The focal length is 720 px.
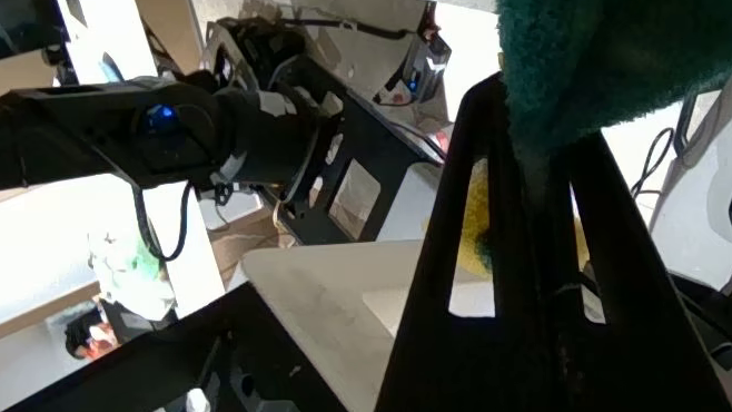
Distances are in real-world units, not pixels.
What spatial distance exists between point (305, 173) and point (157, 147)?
138mm

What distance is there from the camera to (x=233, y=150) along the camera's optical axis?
0.623 m

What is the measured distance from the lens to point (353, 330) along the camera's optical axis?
33.0 cm

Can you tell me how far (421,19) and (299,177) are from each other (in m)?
1.365

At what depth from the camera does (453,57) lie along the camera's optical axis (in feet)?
6.192

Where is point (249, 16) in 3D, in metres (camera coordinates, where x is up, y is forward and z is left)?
(0.737, 2.773, 0.447)

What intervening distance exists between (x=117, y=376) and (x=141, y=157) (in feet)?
0.958

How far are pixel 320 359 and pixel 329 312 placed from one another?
3.5 centimetres

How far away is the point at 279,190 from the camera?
688 mm

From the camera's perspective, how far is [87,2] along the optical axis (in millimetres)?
1302

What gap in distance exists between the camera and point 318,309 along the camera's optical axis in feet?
1.092

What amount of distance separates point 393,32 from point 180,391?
1807 millimetres

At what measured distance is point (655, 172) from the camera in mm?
1104

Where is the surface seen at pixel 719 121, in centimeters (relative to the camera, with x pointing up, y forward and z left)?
(12.1, 98.3, -51.3)

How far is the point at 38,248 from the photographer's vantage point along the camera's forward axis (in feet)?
10.669

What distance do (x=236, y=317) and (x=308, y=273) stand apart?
43 mm

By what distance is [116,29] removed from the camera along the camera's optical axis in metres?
1.273

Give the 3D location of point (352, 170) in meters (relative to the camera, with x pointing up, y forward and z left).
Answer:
(0.033, 0.645, 0.012)
